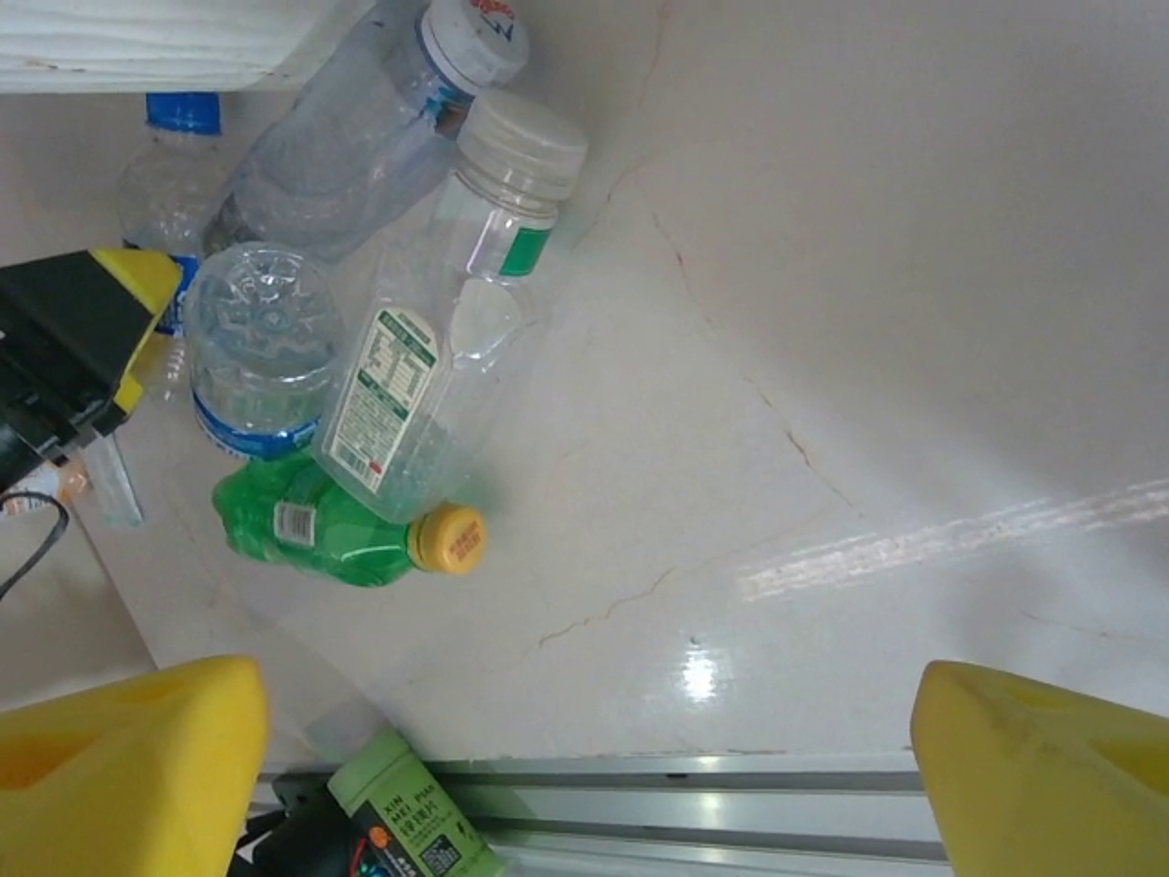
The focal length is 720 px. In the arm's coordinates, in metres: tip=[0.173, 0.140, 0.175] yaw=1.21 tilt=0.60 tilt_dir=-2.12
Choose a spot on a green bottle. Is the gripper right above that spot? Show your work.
Green bottle: at (285, 512)
Going straight down, the gripper lands at: (886, 390)
Offset right in the image ~ -0.241 m
Offset up in the image ~ -0.087 m
Image right, in the arm's axes = (cos(yaw), sin(yaw)) = (cos(1.21), sin(1.21)) = (0.353, 0.936)
Image up, in the arm's axes = (-sin(yaw), cos(yaw)) = (-0.936, 0.353)
Move = offset right * image right + offset up * image up = -0.241 * (0.353, 0.936) + (-0.087) * (-0.936, 0.353) = (-0.004, -0.256) m
New position = tip + move = (0.173, 0.140) + (-0.004, -0.256) = (0.169, -0.116) m
Length of the move = sqrt((-0.004)**2 + (-0.256)**2) = 0.256 m
Lined up (within 0.02 m)? 0.256 >= 0.02, so no
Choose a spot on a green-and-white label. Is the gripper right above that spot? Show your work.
Green-and-white label: at (399, 355)
Going straight down, the gripper lands at: (886, 390)
Offset right in the image ~ -0.153 m
Offset up in the image ~ 0.001 m
Image right, in the arm's axes = (cos(yaw), sin(yaw)) = (cos(1.21), sin(1.21)) = (0.353, 0.936)
Image up, in the arm's axes = (-sin(yaw), cos(yaw)) = (-0.936, 0.353)
Move = offset right * image right + offset up * image up = -0.153 * (0.353, 0.936) + 0.001 * (-0.936, 0.353) = (-0.055, -0.143) m
New position = tip + move = (0.173, 0.140) + (-0.055, -0.143) = (0.118, -0.003) m
Length of the move = sqrt((-0.055)**2 + (-0.143)**2) = 0.153 m
Lined up (within 0.02 m)? 0.153 >= 0.02, so no
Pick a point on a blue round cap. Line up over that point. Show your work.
Blue round cap: at (185, 110)
Going straight down, the gripper lands at: (886, 390)
Offset right in the image ~ -0.308 m
Offset up in the image ~ 0.089 m
Image right, in the arm's axes = (cos(yaw), sin(yaw)) = (cos(1.21), sin(1.21)) = (0.353, 0.936)
Image up, in the arm's axes = (-sin(yaw), cos(yaw)) = (-0.936, 0.353)
Move = offset right * image right + offset up * image up = -0.308 * (0.353, 0.936) + 0.089 * (-0.936, 0.353) = (-0.192, -0.257) m
New position = tip + move = (0.173, 0.140) + (-0.192, -0.257) = (-0.019, -0.117) m
Length of the move = sqrt((-0.192)**2 + (-0.257)**2) = 0.321 m
Lined up to begin with (within 0.02 m)? 0.321 >= 0.02, so no
